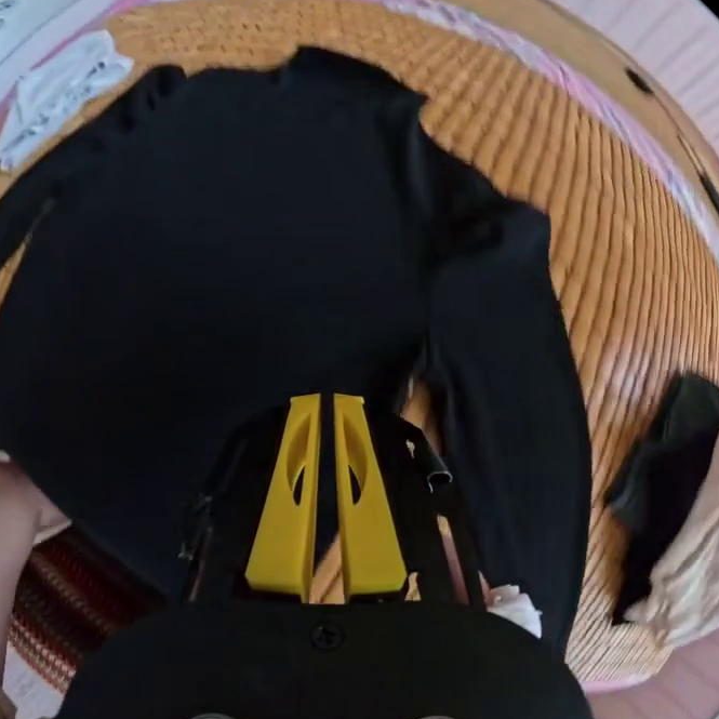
From this vantage point, how far off is the spot at 294,290?
Options: 33 cm | 21 cm | 14 cm | 9 cm

21 cm

From this vantage point, how far off is the spot at 509,497?
Options: 32 cm | 21 cm

21 cm

From this vantage point, how far off is the spot at 90,318?
Options: 19 cm | 102 cm | 33 cm | 58 cm

19 cm

From this vantage point, how far off is the spot at 404,162?
Options: 23 cm | 14 cm | 38 cm

23 cm

